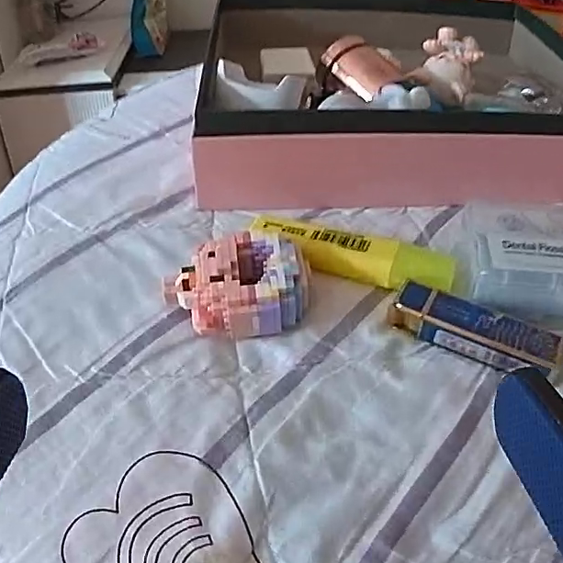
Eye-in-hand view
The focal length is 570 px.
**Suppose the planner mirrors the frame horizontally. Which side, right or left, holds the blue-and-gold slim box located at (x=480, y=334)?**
left

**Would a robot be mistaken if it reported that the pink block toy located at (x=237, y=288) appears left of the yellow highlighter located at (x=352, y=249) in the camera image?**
no

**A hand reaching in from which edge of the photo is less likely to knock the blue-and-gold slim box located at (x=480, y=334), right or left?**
left

